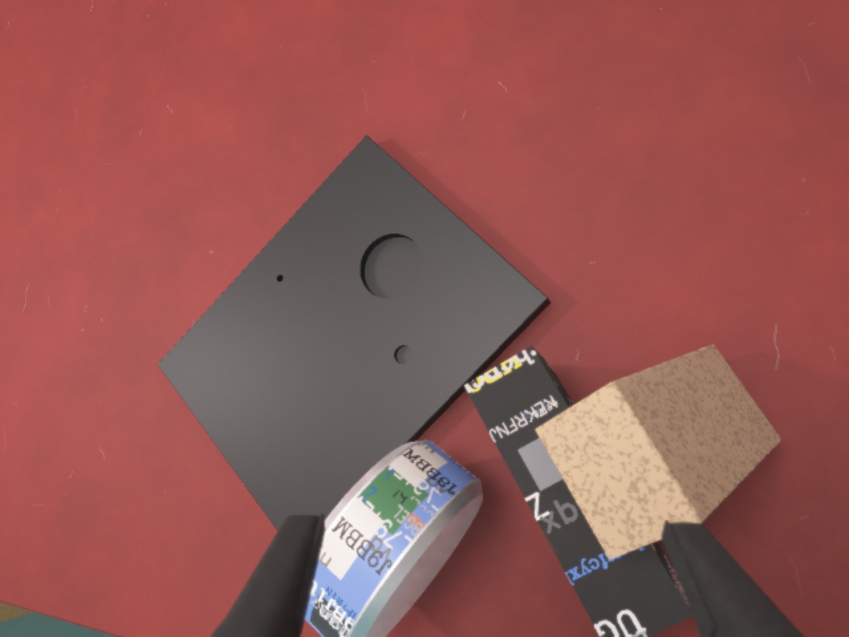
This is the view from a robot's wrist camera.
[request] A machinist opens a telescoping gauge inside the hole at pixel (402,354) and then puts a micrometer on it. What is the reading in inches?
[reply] approximately 0.4 in
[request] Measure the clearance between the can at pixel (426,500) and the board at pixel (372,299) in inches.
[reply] approximately 0.5 in
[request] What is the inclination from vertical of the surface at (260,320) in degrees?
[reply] approximately 90°
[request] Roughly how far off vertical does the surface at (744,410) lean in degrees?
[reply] approximately 28°
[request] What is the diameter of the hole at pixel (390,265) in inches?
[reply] approximately 1.4 in
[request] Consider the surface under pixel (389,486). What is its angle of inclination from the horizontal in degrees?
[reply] approximately 39°
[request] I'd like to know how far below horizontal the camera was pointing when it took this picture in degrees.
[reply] approximately 69°
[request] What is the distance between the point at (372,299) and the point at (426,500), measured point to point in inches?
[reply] approximately 4.7 in
